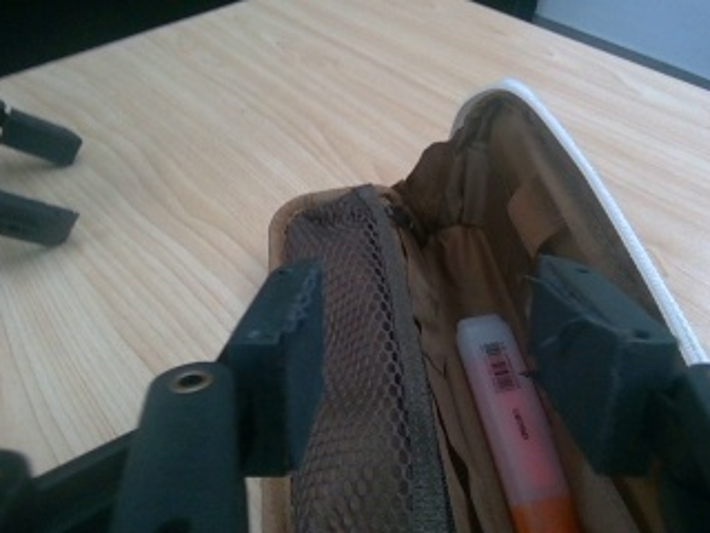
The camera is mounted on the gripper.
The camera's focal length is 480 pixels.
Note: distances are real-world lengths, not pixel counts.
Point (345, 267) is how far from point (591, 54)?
Approx. 14.3 inches.
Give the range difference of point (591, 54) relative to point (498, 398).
Approx. 8.8 inches.
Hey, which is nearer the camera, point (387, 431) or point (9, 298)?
Point (387, 431).
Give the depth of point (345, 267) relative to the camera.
Approx. 7.8 inches.
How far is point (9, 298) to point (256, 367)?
Approx. 10.0 inches.
